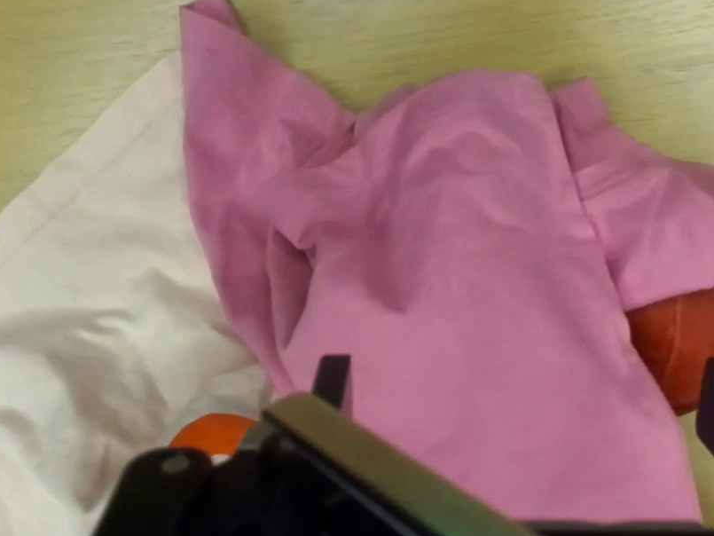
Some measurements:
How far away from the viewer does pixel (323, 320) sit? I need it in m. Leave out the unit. 0.238
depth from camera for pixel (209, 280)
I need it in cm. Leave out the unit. 31.1
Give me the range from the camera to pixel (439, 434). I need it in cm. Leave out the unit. 22.7
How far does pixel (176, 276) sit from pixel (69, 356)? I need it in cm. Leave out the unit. 6.3
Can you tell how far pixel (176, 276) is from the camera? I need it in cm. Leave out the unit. 31.4
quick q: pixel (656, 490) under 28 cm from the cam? Yes
